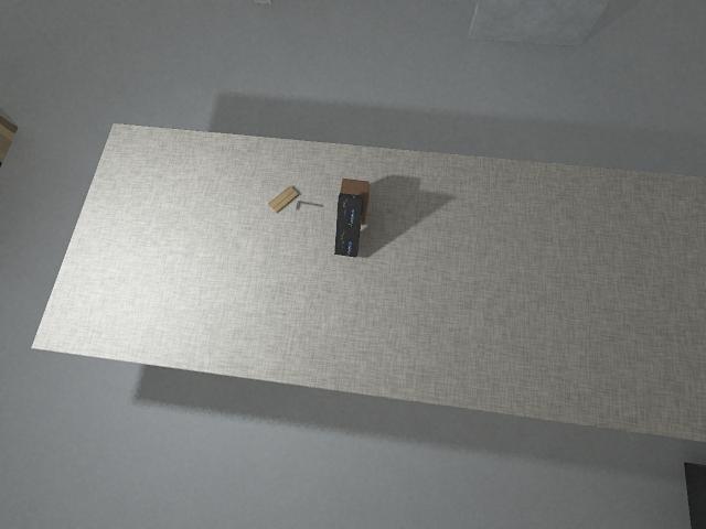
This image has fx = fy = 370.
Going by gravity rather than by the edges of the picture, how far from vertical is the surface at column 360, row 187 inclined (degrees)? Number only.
90
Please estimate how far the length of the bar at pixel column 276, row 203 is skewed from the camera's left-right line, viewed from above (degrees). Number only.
43
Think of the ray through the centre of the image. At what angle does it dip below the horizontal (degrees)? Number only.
73
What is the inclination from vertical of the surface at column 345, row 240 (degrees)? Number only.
44
